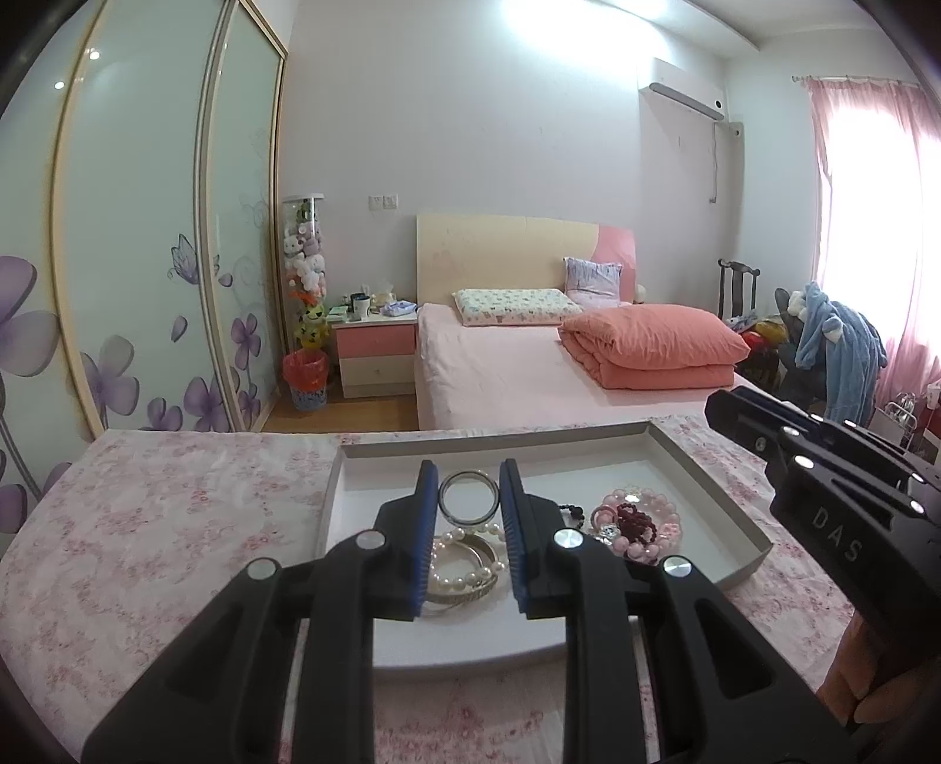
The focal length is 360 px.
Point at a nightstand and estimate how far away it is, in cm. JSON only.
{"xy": [377, 346], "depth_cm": 192.5}
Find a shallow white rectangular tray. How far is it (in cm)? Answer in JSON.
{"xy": [563, 465], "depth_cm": 34.4}
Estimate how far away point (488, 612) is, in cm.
20.0
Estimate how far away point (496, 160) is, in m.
1.931
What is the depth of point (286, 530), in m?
0.253
